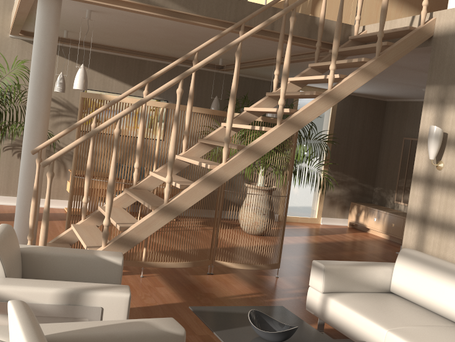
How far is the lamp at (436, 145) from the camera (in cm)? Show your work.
Opposite edges: (437, 126), (437, 169)
Physical size: about 35.3 cm
Size in pixels = 169 - 126 = 43 px
Focal length: about 550 px
Depth = focal length * physical size / size in pixels = 550 * 35.3 / 43 = 451.5 cm
